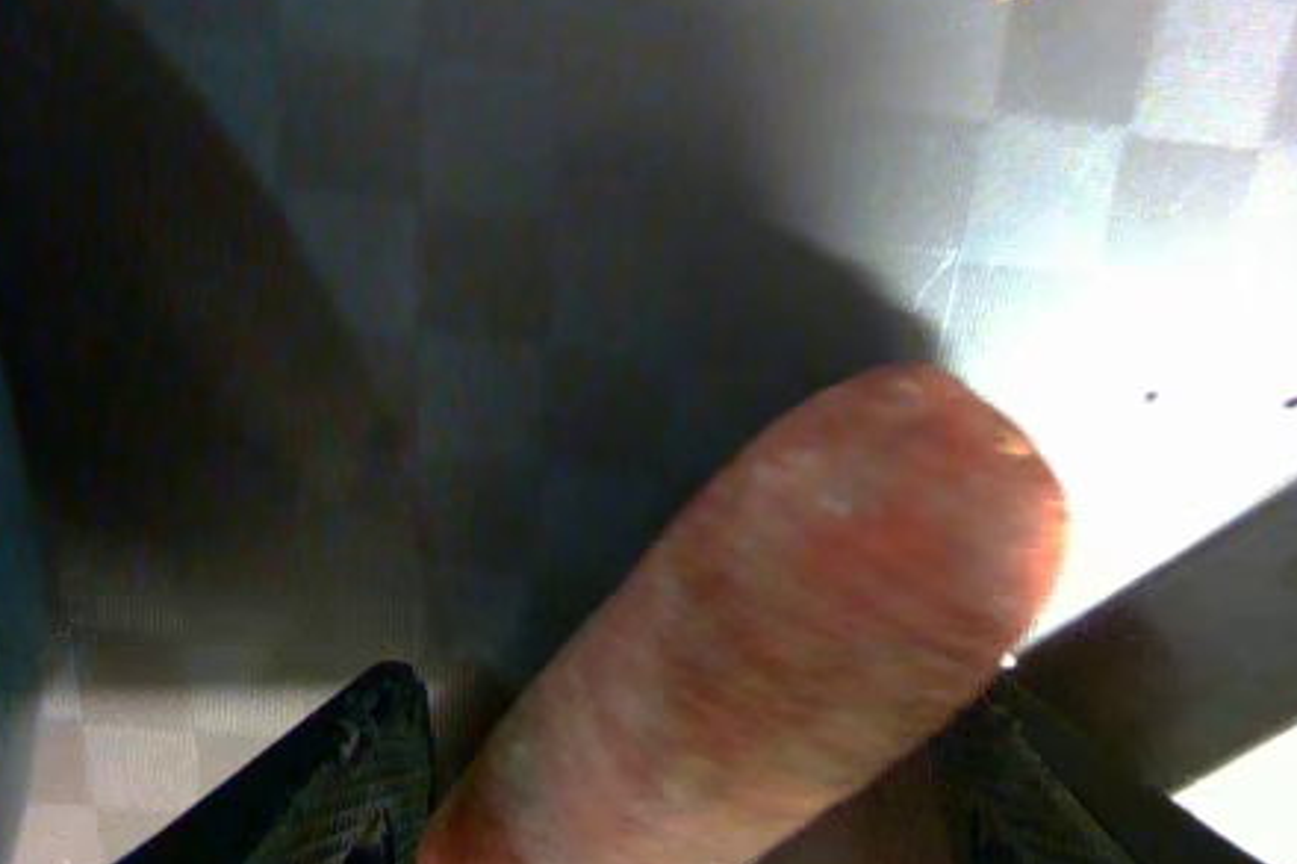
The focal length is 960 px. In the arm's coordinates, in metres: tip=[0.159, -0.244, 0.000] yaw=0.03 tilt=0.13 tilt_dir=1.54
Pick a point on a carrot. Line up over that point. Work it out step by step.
Carrot: at (817, 617)
Spot straight below the gripper: (660, 712)
Error right in the picture ~ 0.013 m
Error up in the picture ~ 0.019 m
Picture right, in the arm's axes = (cos(yaw), sin(yaw)) = (cos(0.03), sin(0.03)) = (1.000, 0.030)
Picture up, in the arm's axes = (-sin(yaw), cos(yaw)) = (-0.030, 1.000)
Move = error right * picture right + error up * picture up = 0.013 * (1.000, 0.030) + 0.019 * (-0.030, 1.000) = (0.012, 0.019) m
New position = tip + move = (0.159, -0.244) + (0.012, 0.019) = (0.171, -0.225) m
Length of the move = sqrt(0.012**2 + 0.019**2) = 0.022 m
Lined up to begin with (within 0.02 m)? 0.022 >= 0.02, so no
